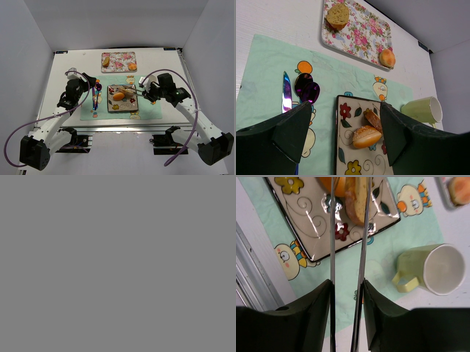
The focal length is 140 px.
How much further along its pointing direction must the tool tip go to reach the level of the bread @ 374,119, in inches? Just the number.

3.2

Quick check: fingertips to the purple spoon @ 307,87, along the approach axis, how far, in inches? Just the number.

4.4

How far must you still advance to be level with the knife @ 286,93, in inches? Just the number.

3.8

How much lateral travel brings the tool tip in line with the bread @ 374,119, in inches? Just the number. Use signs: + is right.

2.5

